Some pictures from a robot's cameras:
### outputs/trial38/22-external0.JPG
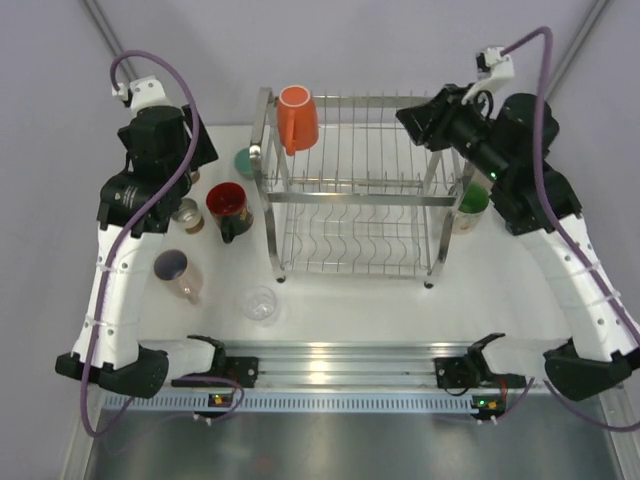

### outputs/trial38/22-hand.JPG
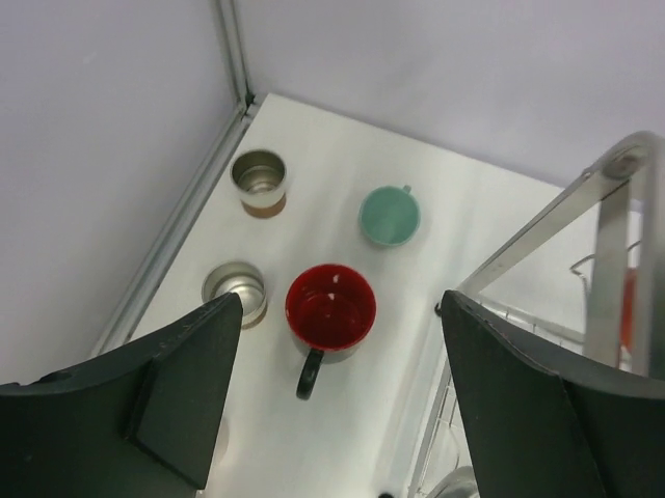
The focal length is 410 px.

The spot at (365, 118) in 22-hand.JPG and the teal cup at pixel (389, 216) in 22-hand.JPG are 7.9 in apart.
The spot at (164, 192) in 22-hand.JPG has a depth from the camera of 24.3 in.
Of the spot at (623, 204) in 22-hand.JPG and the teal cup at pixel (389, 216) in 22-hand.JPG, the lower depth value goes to the spot at (623, 204) in 22-hand.JPG.
